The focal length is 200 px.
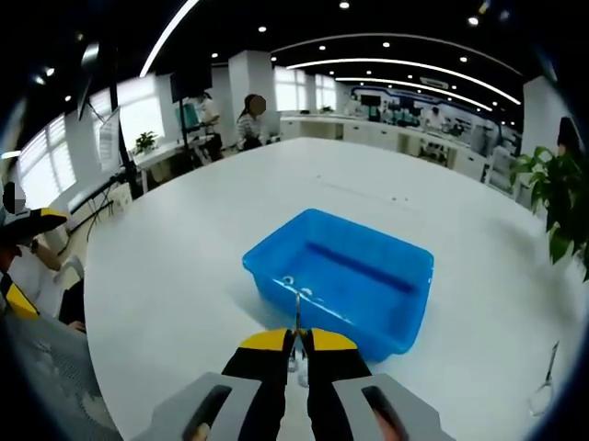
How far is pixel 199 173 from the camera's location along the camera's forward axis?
60.7 centimetres

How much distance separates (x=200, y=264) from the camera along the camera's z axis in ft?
0.820

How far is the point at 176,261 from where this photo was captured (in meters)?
0.255

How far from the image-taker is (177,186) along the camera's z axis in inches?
20.55

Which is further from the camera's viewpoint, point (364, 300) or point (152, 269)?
point (152, 269)

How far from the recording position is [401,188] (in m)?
0.432

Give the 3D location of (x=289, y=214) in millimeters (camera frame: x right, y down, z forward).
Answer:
(-13, -38, 342)

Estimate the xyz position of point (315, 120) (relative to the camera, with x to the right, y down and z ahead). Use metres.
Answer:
(0.292, -1.827, 2.689)

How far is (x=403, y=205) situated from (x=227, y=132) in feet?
15.331

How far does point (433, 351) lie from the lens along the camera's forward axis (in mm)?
133

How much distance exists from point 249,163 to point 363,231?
54.7 cm

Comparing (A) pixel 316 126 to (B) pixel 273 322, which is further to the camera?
(A) pixel 316 126

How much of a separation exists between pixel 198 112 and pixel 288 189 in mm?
1542

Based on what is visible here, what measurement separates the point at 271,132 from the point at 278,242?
2.240 metres

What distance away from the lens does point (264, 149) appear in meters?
0.814

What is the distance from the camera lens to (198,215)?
1.184ft

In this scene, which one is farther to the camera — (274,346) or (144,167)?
(144,167)
